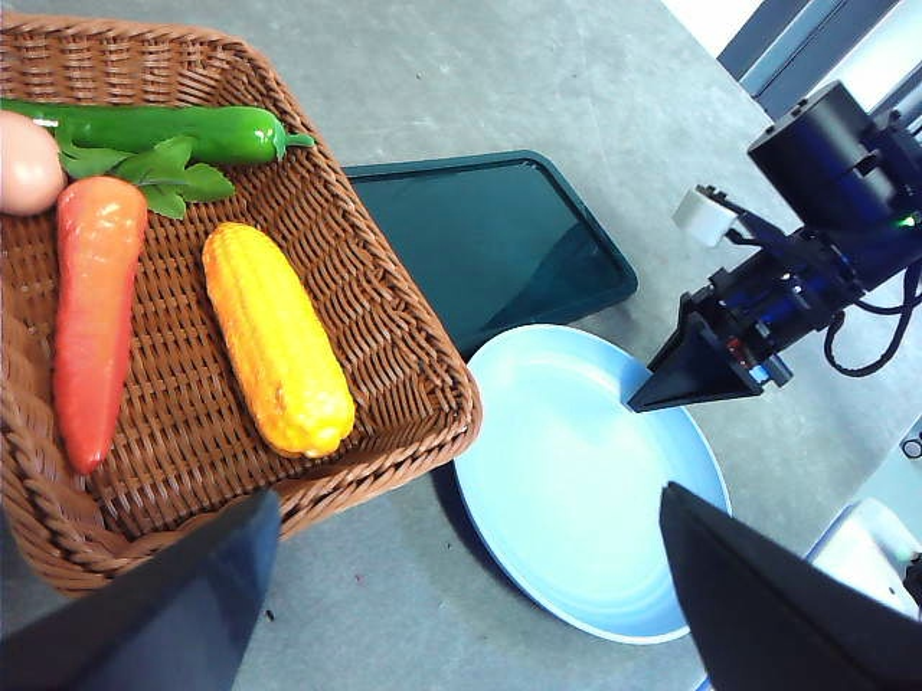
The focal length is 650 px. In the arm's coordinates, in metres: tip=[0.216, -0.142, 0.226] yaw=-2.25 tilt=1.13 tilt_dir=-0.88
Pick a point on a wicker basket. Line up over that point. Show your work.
Wicker basket: pixel (418, 431)
Spot straight below the gripper: below the image
Error right in the image ≈ 0.036 m
Error up in the image ≈ 0.123 m
Image right, in the arm's axes = (cos(yaw), sin(yaw)) = (cos(-2.25), sin(-2.25)) = (-0.628, -0.778)
Image up, in the arm's axes = (-sin(yaw), cos(yaw)) = (0.778, -0.628)
Move = error right × image right + error up × image up = 0.036 × (-0.628, -0.778) + 0.123 × (0.778, -0.628) = (0.073, -0.105) m
Target = tip + move = (0.216, -0.142) + (0.073, -0.105) = (0.289, -0.247) m
Distance to move = √(0.073² + (-0.105)²) = 0.128 m
Lined up before the move (within 0.02 m)? 0.128 ≥ 0.02, so no
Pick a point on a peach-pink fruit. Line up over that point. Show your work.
Peach-pink fruit: pixel (22, 157)
Spot straight below the gripper: below the image
Error right in the image ≈ -0.169 m
Error up in the image ≈ 0.204 m
Image right, in the arm's axes = (cos(yaw), sin(yaw)) = (cos(-2.25), sin(-2.25)) = (-0.628, -0.778)
Image up, in the arm's axes = (-sin(yaw), cos(yaw)) = (0.778, -0.628)
Move = error right × image right + error up × image up = -0.169 × (-0.628, -0.778) + 0.204 × (0.778, -0.628) = (0.265, 0.003) m
Target = tip + move = (0.216, -0.142) + (0.265, 0.003) = (0.481, -0.139) m
Distance to move = √(0.265² + 0.003²) = 0.265 m
Lined up before the move (within 0.02 m)? 0.265 ≥ 0.02, so no
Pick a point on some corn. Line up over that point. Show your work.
Corn: pixel (277, 337)
Spot straight below the gripper: below the image
Error right in the image ≈ -0.040 m
Error up in the image ≈ 0.146 m
Image right, in the arm's axes = (cos(yaw), sin(yaw)) = (cos(-2.25), sin(-2.25)) = (-0.628, -0.778)
Image up, in the arm's axes = (-sin(yaw), cos(yaw)) = (0.778, -0.628)
Move = error right × image right + error up × image up = -0.040 × (-0.628, -0.778) + 0.146 × (0.778, -0.628) = (0.139, -0.061) m
Target = tip + move = (0.216, -0.142) + (0.139, -0.061) = (0.355, -0.203) m
Distance to move = √(0.139² + (-0.061)²) = 0.152 m
Lined up before the move (within 0.02 m)? 0.152 ≥ 0.02, so no
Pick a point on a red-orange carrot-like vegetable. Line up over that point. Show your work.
Red-orange carrot-like vegetable: pixel (94, 317)
Spot straight below the gripper: below the image
Error right in the image ≈ -0.115 m
Error up in the image ≈ 0.139 m
Image right, in the arm's axes = (cos(yaw), sin(yaw)) = (cos(-2.25), sin(-2.25)) = (-0.628, -0.778)
Image up, in the arm's axes = (-sin(yaw), cos(yaw)) = (0.778, -0.628)
Move = error right × image right + error up × image up = -0.115 × (-0.628, -0.778) + 0.139 × (0.778, -0.628) = (0.180, 0.002) m
Target = tip + move = (0.216, -0.142) + (0.180, 0.002) = (0.396, -0.140) m
Distance to move = √(0.180² + 0.002²) = 0.180 m
Lined up before the move (within 0.02 m)? 0.180 ≥ 0.02, so no
